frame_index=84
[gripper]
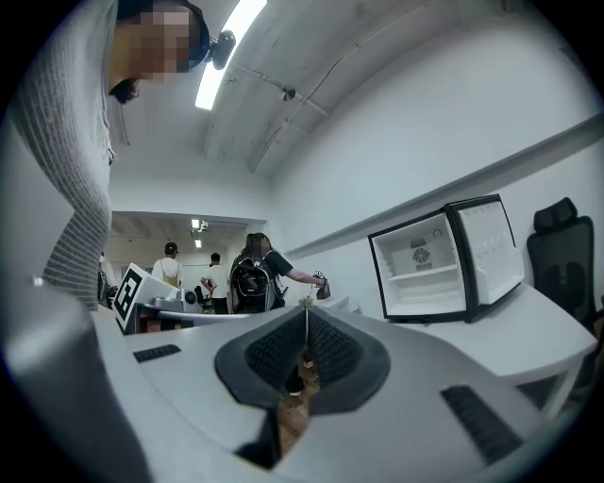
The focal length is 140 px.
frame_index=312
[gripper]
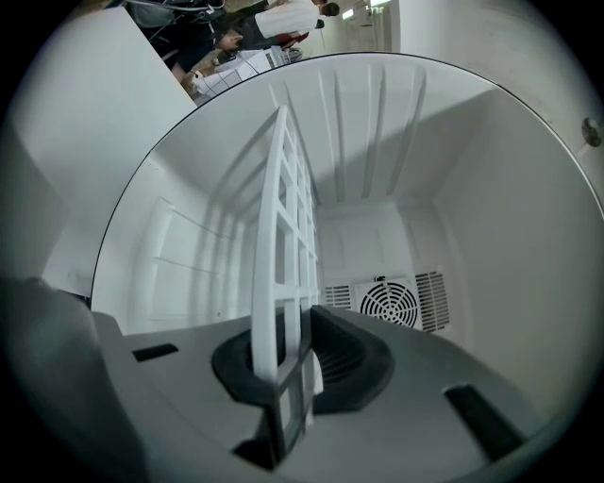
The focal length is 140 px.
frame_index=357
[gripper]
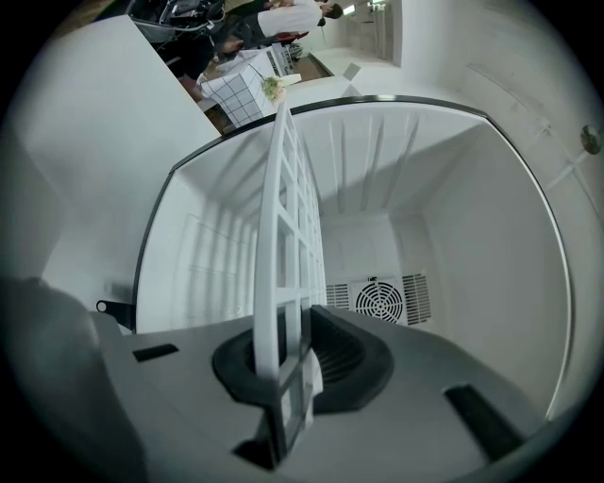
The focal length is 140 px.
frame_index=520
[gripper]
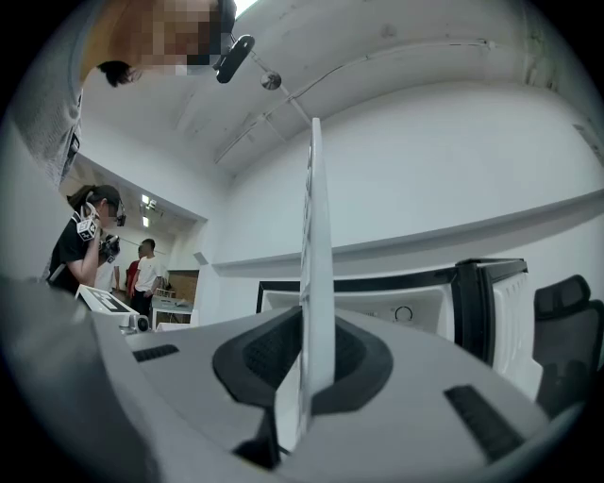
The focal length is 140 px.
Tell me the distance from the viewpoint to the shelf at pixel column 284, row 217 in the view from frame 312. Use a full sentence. Relative to the camera, the shelf at pixel column 284, row 217 in the view from frame 312 sits at a depth of 0.08 meters.
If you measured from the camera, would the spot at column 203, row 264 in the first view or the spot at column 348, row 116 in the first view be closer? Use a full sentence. Checking the spot at column 203, row 264 in the first view against the spot at column 348, row 116 in the first view, the one with less depth is the spot at column 348, row 116 in the first view.
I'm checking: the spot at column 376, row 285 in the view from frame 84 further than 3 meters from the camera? no
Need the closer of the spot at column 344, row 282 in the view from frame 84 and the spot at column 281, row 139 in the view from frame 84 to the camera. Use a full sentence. Comparing the spot at column 344, row 282 in the view from frame 84 and the spot at column 281, row 139 in the view from frame 84, the smaller distance from the camera belongs to the spot at column 344, row 282 in the view from frame 84.
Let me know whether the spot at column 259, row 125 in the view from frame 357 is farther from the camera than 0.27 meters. no
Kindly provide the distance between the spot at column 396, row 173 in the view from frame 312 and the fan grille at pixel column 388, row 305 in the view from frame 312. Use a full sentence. A string stretched from the spot at column 396, row 173 in the view from frame 312 to the fan grille at pixel column 388, row 305 in the view from frame 312 would measure 0.18 meters.
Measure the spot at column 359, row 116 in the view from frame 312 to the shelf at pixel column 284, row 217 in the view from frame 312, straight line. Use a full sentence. The vector from the spot at column 359, row 116 in the view from frame 312 to the shelf at pixel column 284, row 217 in the view from frame 312 has a length of 0.12 meters.
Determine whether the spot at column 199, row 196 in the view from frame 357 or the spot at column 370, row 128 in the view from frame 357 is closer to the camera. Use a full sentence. Comparing the spot at column 199, row 196 in the view from frame 357 with the spot at column 370, row 128 in the view from frame 357, the nearer to the camera is the spot at column 370, row 128 in the view from frame 357.
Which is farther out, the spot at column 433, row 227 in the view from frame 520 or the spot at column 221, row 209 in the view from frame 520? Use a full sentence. Measured from the camera, the farther of the spot at column 433, row 227 in the view from frame 520 and the spot at column 221, row 209 in the view from frame 520 is the spot at column 221, row 209 in the view from frame 520.
